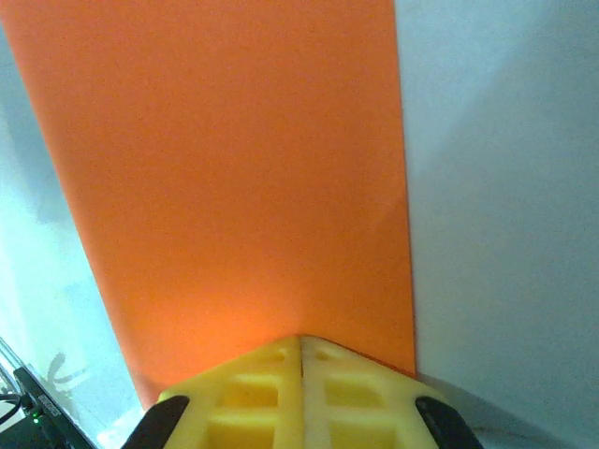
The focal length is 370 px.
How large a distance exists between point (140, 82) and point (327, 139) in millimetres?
55

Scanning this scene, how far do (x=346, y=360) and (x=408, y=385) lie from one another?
0.56 inches

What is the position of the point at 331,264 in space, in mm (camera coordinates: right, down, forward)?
(7, 8, 77)

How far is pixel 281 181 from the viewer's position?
76mm

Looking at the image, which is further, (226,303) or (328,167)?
(226,303)

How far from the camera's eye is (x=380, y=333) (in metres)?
0.075

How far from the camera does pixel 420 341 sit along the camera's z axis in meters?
0.071

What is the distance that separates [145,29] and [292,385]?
0.084 metres

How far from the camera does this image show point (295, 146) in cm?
7.1

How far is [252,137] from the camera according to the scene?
3.03 inches

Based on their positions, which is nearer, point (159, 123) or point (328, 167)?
point (328, 167)

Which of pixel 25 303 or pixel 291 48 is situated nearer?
pixel 291 48

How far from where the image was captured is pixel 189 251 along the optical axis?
0.347 feet

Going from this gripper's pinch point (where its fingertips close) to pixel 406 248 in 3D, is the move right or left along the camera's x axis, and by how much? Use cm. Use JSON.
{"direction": "right", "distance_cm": 1.8}

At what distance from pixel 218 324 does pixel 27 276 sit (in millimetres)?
225

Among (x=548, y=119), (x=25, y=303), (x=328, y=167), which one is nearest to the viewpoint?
(x=548, y=119)

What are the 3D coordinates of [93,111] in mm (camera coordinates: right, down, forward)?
(-62, -34, 110)

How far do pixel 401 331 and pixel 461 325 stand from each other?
12mm

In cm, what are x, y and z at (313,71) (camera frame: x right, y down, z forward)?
(0.3, -2.7, 6.4)

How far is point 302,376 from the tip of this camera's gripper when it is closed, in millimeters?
24

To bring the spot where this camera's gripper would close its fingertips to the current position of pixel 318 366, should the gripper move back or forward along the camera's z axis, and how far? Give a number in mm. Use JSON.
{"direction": "back", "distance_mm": 19}

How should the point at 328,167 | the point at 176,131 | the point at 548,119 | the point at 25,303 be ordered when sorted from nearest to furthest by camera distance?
the point at 548,119 → the point at 328,167 → the point at 176,131 → the point at 25,303

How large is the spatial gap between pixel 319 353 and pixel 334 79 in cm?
5.7

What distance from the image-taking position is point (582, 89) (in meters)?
0.044

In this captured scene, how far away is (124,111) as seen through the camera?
0.101 m

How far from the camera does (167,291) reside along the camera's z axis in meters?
0.123

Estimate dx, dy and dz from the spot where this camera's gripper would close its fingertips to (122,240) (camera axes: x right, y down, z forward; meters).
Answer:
(-0.063, -0.028, 0.034)
